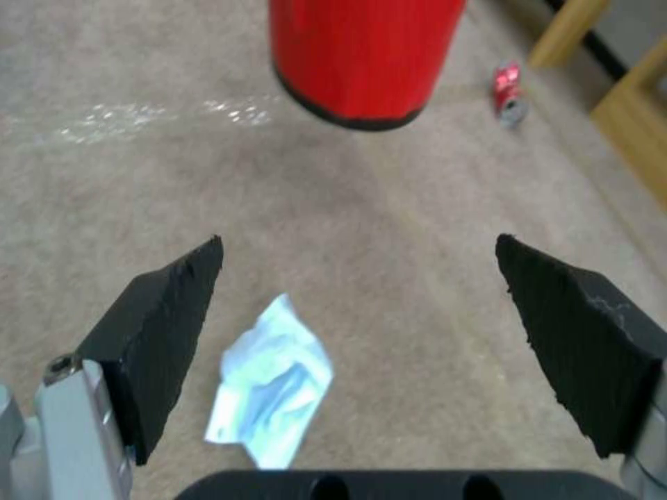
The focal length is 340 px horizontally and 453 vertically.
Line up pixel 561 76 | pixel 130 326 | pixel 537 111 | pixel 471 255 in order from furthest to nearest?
pixel 561 76 → pixel 537 111 → pixel 471 255 → pixel 130 326

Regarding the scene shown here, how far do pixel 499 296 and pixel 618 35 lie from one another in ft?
4.354

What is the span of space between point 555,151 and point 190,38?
30.29 inches

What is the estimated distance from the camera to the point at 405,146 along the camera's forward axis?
55.6cm

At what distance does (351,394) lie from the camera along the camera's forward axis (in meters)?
0.342

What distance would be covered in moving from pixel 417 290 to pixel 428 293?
0.018 meters

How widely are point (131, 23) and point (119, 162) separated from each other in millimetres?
184

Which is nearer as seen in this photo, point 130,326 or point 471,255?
point 130,326

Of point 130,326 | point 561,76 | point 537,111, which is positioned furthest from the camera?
point 561,76

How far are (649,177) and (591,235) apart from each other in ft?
1.469

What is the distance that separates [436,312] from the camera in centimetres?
43.5

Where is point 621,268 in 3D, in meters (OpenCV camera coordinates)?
(0.544, 0.029, 0.647)

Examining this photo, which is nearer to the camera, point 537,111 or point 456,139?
point 456,139

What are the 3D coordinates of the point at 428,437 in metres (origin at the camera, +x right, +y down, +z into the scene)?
(0.095, 0.146, 0.348)

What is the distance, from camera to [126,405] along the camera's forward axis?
0.224 ft

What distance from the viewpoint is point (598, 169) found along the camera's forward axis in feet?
2.709

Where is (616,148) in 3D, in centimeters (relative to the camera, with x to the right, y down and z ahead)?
(78.2, -21.0, 94.6)

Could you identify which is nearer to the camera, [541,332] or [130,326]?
[130,326]

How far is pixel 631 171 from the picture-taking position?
0.907 meters

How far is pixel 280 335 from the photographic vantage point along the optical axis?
29.5cm

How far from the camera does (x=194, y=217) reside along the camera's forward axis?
1.188ft

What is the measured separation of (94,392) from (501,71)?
88.0 cm

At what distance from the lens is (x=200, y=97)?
0.432 meters
